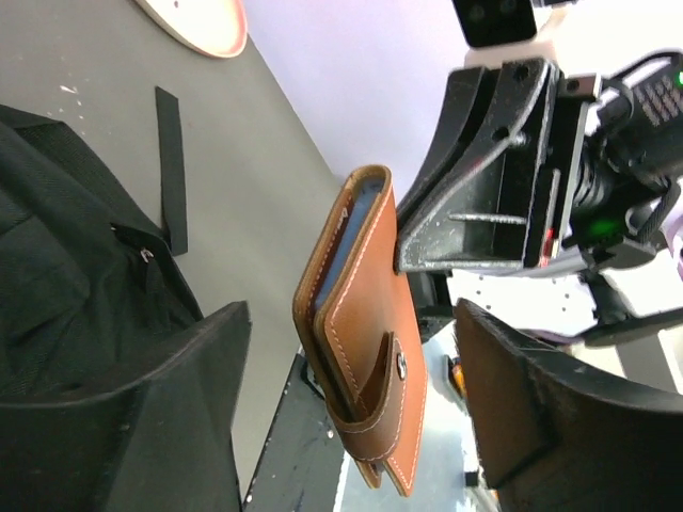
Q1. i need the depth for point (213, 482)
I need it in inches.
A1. Roughly 4.3 in

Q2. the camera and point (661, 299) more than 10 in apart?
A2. Yes

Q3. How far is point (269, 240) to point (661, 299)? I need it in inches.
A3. Roughly 16.7 in

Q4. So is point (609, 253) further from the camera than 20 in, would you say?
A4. No

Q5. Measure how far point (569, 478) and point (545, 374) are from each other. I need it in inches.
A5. Roughly 0.7 in

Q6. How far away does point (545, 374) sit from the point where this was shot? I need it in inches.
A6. Roughly 3.2 in

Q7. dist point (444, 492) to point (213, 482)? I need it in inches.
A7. Roughly 26.3 in

